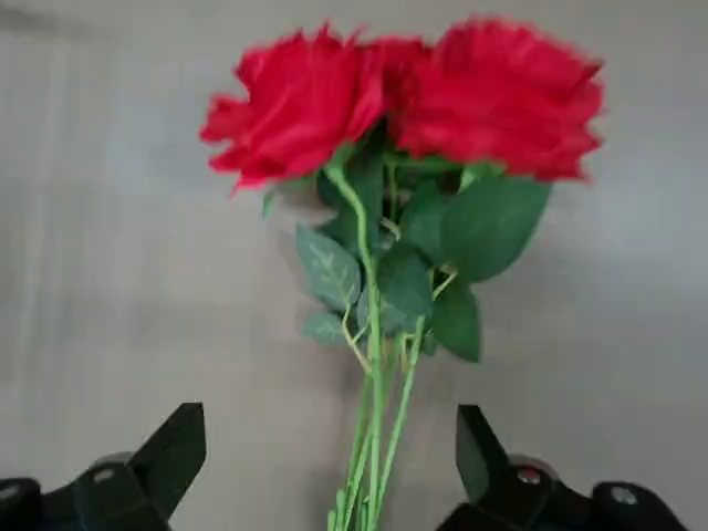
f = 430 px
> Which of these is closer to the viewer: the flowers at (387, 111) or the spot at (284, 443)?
the flowers at (387, 111)
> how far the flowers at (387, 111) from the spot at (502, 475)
~155 mm
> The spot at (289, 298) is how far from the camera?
~299 mm
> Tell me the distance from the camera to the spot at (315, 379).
~306 mm
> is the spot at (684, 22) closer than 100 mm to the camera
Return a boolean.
false
